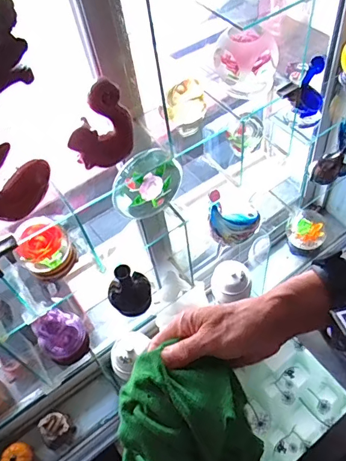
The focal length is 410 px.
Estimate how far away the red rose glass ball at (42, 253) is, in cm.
58.7
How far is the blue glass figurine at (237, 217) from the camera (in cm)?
84.8
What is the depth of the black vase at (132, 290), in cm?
74.9
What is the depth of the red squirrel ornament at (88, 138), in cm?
50.3
